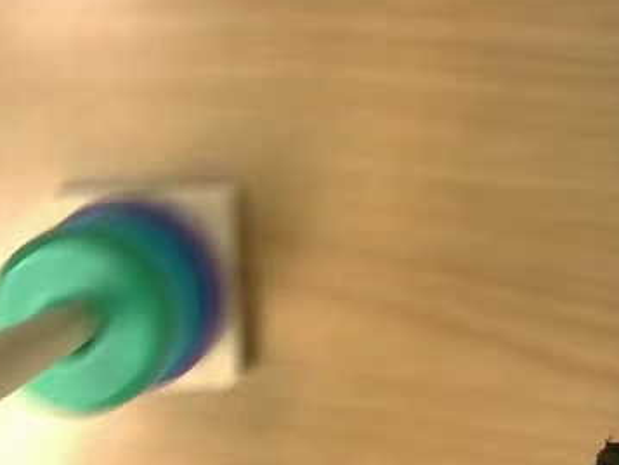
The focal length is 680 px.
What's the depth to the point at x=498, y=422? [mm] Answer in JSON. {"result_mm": 307}
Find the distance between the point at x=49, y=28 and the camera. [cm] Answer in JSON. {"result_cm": 28.7}
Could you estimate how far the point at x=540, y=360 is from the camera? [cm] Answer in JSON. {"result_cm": 30.5}
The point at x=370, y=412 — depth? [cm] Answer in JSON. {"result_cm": 30.5}
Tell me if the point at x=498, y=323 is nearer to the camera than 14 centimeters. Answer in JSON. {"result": false}
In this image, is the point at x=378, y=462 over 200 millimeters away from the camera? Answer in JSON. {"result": true}
